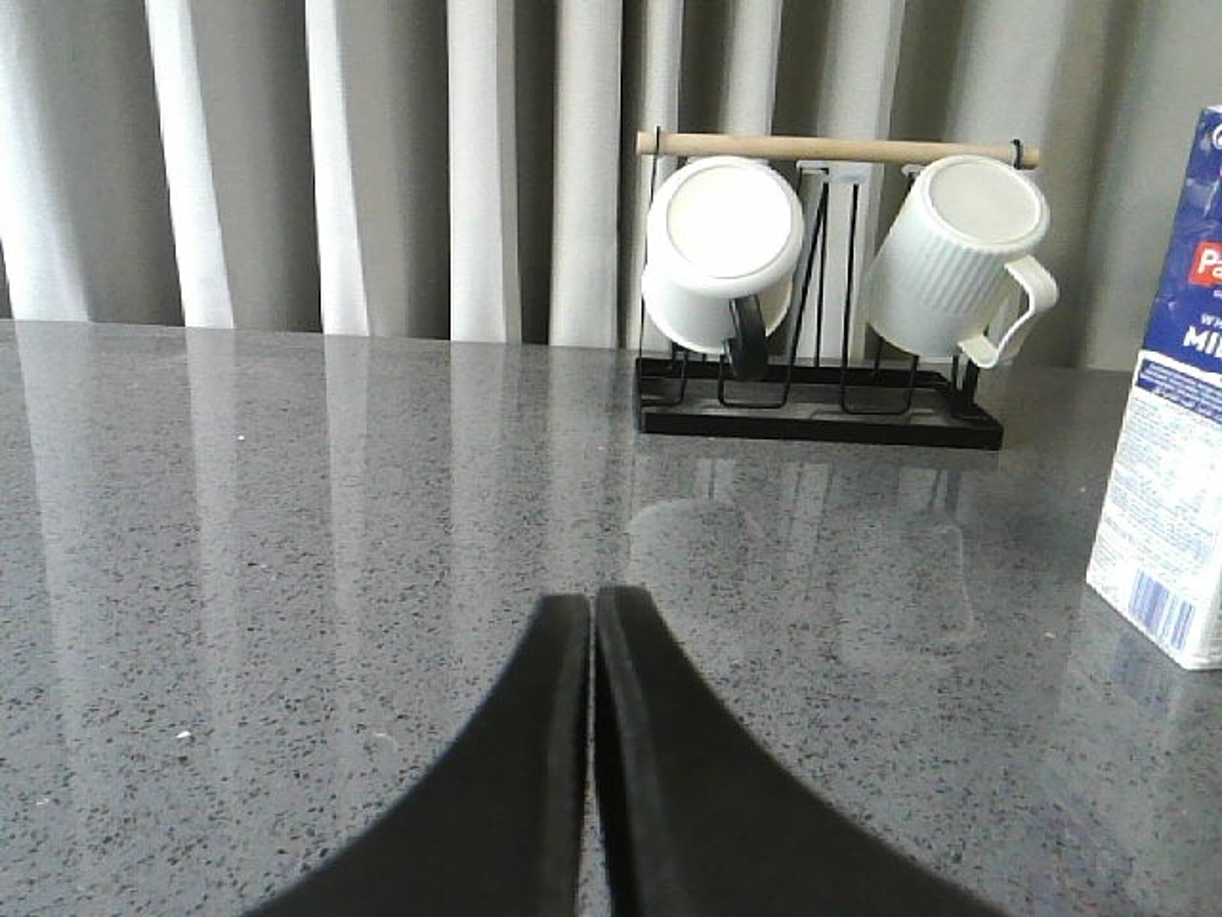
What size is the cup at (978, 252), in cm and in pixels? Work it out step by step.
Real size ≈ 11.5 cm
Opposite edges: (925, 356), (1019, 175)
Apparent size = sqrt((1019 - 925)^2 + (356 - 175)^2) = 204 px
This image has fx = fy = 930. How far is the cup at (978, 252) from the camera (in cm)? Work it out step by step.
Distance from the camera = focal length * real size / apparent size = 930 * 11.5 / 204 = 52.4 cm
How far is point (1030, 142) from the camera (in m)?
0.694
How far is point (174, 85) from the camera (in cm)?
71.7
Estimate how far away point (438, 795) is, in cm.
7.1
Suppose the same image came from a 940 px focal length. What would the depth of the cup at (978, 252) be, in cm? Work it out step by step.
Distance from the camera = focal length * real size / apparent size = 940 * 11.5 / 204 = 53.0 cm
